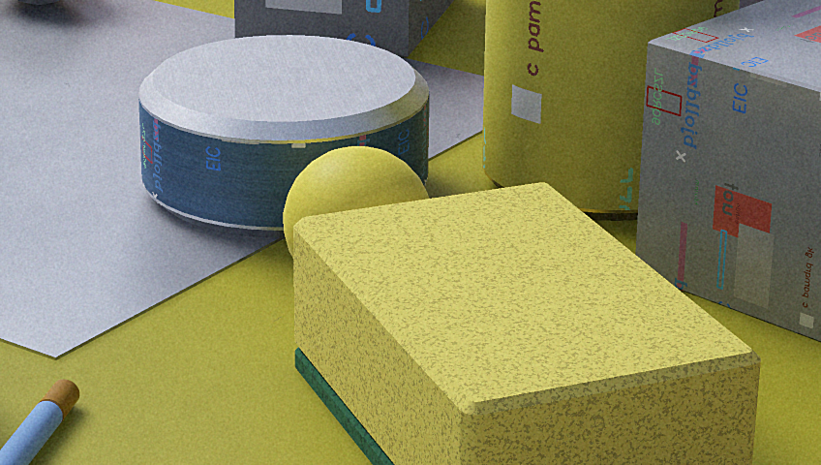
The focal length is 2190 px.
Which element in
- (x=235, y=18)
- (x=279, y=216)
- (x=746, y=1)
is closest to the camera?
(x=279, y=216)

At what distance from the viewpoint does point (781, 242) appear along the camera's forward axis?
1.850 feet

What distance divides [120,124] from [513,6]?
149mm

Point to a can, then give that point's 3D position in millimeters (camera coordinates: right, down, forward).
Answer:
[270,123], at (-39, -30, 607)

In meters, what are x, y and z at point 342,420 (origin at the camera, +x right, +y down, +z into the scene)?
(-0.016, 0.044, 0.517)

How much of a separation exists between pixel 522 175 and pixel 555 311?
158 millimetres

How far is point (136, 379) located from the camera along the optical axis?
1.777 feet

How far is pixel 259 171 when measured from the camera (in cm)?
60.9

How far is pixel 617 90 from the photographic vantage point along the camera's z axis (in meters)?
0.618

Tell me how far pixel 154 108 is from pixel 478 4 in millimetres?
234

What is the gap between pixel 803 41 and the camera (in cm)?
57.7

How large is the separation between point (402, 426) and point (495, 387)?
36mm

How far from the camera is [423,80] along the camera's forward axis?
25.52 inches

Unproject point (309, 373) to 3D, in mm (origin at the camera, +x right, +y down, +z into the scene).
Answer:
(-25, 34, 536)

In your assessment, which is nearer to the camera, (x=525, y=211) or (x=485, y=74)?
(x=525, y=211)

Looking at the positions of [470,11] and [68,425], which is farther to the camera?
[470,11]

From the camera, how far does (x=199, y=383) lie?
540 mm

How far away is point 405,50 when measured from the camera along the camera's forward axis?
76.6cm
